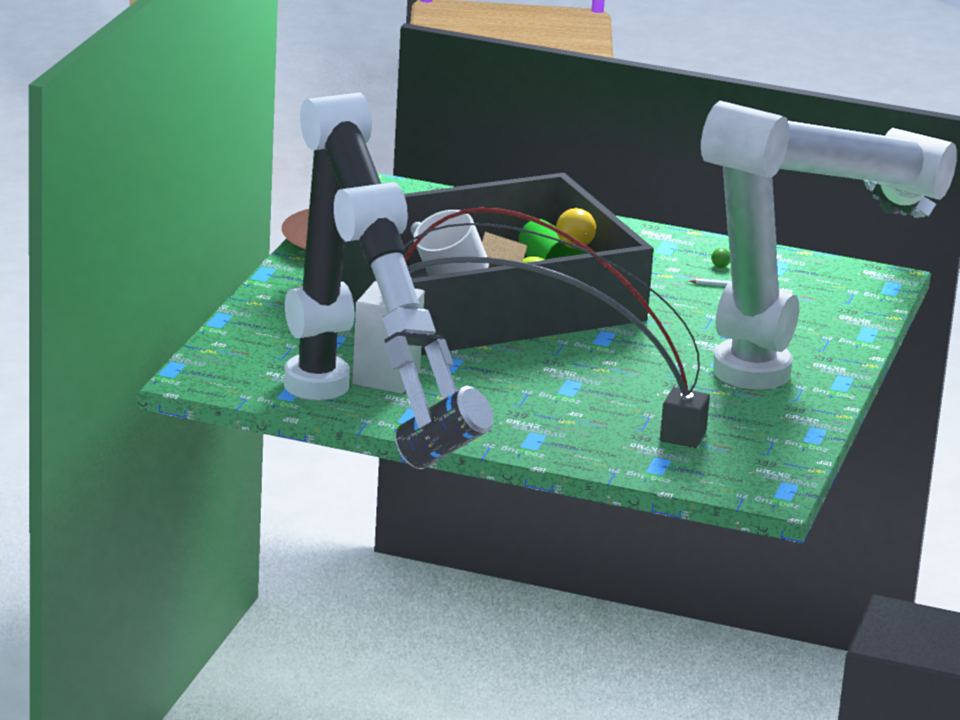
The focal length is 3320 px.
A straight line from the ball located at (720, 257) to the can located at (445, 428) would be 0.99m long.
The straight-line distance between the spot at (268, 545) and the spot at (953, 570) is 1.26m.
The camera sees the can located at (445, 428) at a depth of 4.29m.
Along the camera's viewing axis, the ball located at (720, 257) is 5.15m out.
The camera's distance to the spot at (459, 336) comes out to 4.84m.
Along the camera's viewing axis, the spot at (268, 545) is 6.03m out.
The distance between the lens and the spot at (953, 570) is 6.10m.
